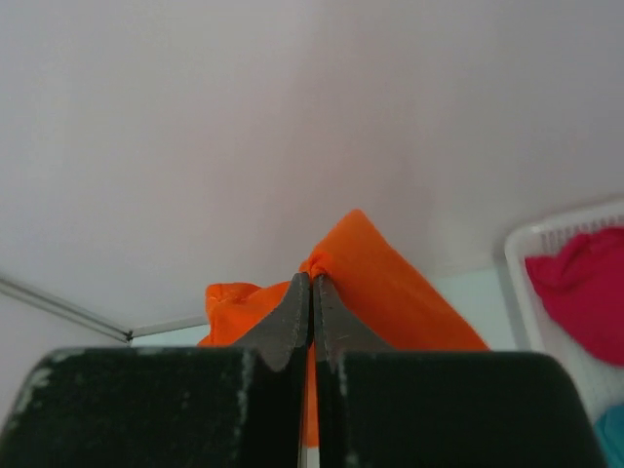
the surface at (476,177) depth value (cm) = 49.7
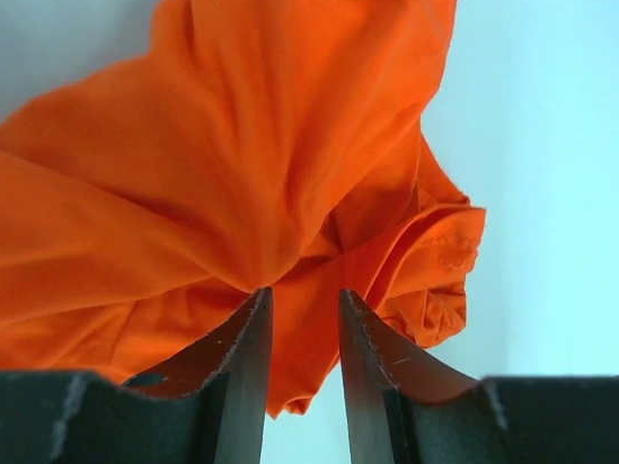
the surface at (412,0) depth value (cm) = 15.8
